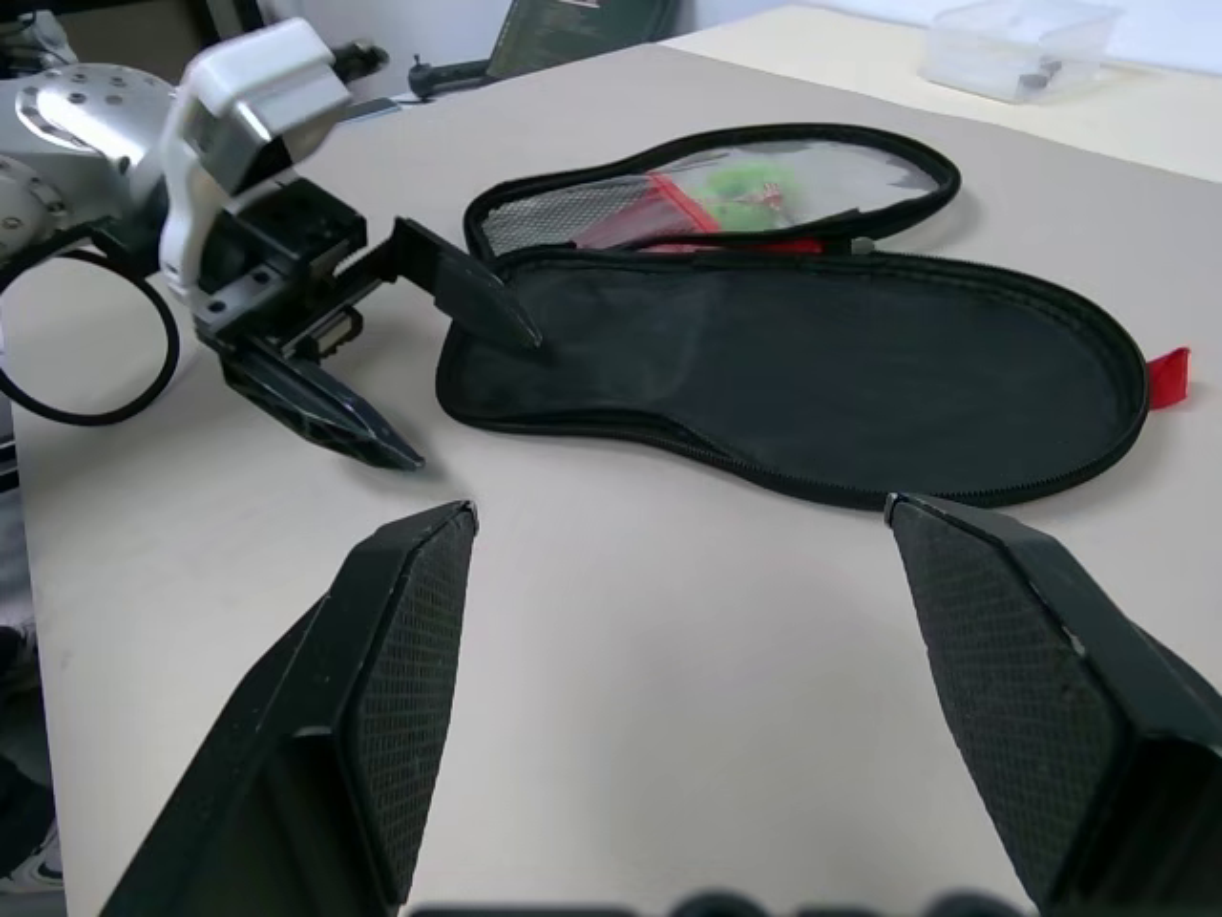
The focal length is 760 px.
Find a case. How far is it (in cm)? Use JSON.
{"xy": [722, 316], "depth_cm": 32.4}
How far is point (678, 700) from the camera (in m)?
0.196
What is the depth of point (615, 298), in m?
0.343
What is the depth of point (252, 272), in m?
0.262
